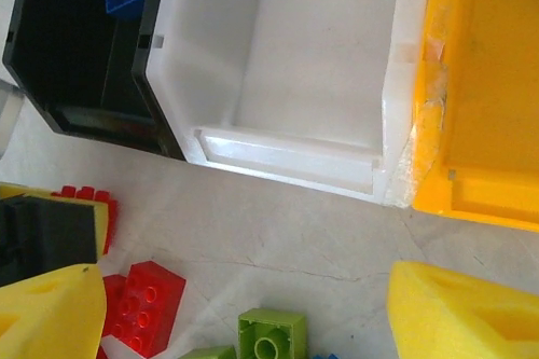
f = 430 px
### Pushing the red lego @ 152,295 from its right side in the image, would it travel toward the middle or the edge of the photo?
the edge

### To get the red lego @ 152,295 out of the picture by the longest sideways route, do I slide it left or right?
right

